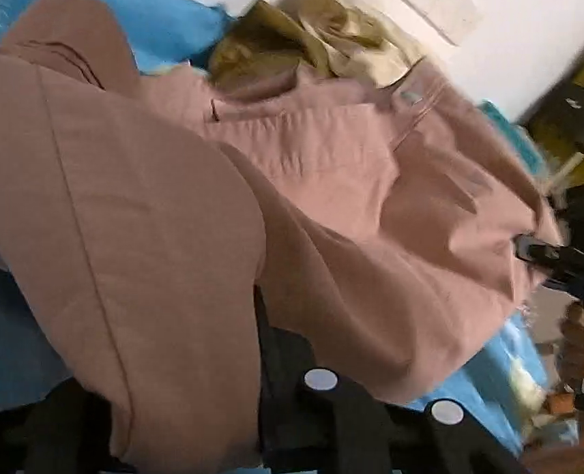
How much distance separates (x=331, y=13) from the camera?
0.44 metres

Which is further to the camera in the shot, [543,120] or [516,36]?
[543,120]

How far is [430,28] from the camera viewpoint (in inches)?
24.30

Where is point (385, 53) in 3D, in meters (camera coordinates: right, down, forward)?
(0.106, -0.188, 0.408)

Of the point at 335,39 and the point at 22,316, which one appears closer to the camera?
the point at 22,316

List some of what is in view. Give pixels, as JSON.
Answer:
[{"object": "dusty-pink garment", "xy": [176, 204]}]

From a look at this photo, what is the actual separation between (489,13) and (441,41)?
13.1cm

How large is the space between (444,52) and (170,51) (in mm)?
528

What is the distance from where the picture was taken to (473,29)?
671 millimetres

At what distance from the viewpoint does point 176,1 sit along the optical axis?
0.37m

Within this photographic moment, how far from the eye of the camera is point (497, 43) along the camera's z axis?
751 mm

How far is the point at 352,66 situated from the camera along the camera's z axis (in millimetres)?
391

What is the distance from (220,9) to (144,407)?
446 millimetres

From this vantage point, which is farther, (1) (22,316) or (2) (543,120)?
(2) (543,120)

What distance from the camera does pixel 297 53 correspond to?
1.282ft

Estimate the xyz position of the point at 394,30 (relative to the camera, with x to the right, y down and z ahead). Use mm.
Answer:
(128, -231, 436)

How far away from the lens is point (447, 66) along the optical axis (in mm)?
736
